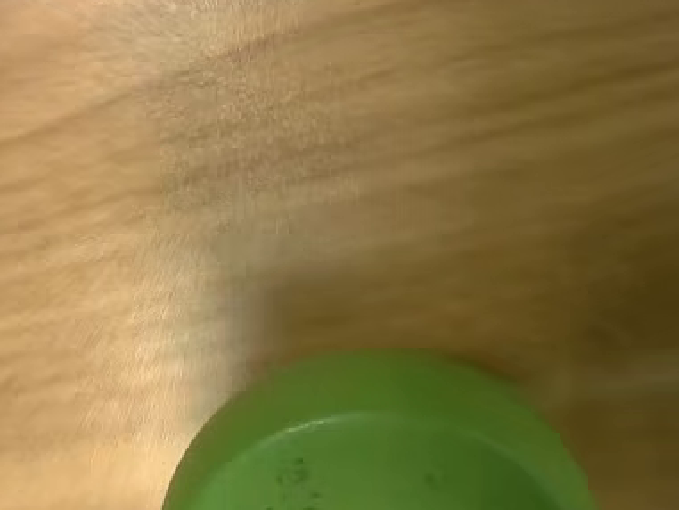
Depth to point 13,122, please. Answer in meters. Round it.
0.10
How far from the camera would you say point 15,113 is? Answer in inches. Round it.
4
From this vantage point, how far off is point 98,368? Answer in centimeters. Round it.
11
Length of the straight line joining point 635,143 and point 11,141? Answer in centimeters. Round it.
9
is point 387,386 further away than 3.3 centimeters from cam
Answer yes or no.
Yes.
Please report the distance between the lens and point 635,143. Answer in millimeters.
97
